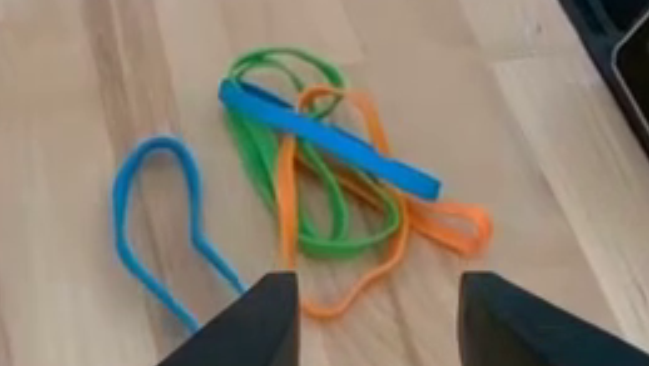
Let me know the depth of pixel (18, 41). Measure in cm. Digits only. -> 26.3
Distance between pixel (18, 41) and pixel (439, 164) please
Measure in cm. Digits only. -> 14.5
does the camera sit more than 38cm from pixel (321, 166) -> Nope.
